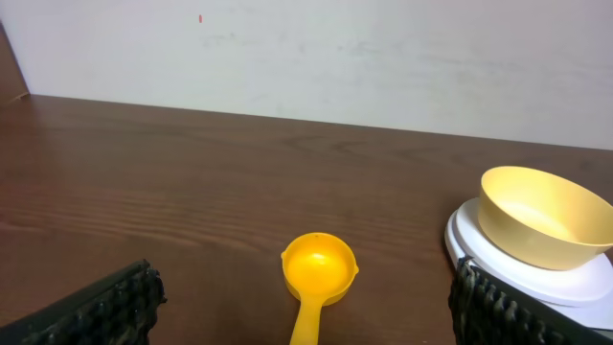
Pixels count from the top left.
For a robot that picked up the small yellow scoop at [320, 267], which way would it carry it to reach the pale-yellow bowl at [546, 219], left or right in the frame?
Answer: right
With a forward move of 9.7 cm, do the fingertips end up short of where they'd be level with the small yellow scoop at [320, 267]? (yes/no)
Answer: yes
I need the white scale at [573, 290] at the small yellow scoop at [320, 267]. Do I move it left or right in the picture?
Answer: left
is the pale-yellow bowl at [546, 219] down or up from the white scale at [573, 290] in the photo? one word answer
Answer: up
